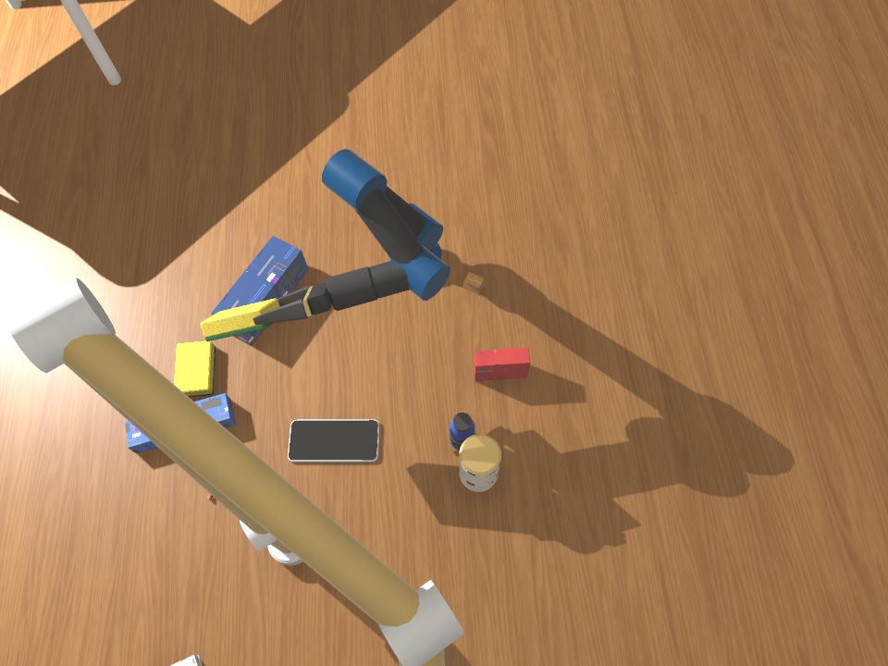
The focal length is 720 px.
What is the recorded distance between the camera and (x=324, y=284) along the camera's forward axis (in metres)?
1.111

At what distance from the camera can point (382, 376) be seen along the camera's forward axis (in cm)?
131.8

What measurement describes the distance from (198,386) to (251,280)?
0.211 metres

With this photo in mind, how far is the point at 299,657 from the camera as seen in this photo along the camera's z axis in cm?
112.2

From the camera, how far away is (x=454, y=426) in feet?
3.860

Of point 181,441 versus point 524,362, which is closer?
point 181,441

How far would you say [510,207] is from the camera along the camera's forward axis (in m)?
1.470

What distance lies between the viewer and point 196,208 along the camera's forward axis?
148.4 centimetres

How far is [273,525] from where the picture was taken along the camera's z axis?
1.928 feet

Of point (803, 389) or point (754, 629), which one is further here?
point (803, 389)

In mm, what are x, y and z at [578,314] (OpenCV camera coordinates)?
(254, -34, 1364)

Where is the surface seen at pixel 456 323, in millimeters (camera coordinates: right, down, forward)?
(23, -18, 1362)

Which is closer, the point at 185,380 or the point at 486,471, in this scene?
the point at 486,471

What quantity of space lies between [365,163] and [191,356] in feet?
1.731

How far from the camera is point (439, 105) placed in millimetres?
1588

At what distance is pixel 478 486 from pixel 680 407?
39.4 centimetres

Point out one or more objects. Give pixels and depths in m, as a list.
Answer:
- block [474,283]: 1.367 m
- can [479,462]: 1.123 m

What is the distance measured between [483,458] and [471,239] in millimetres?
495
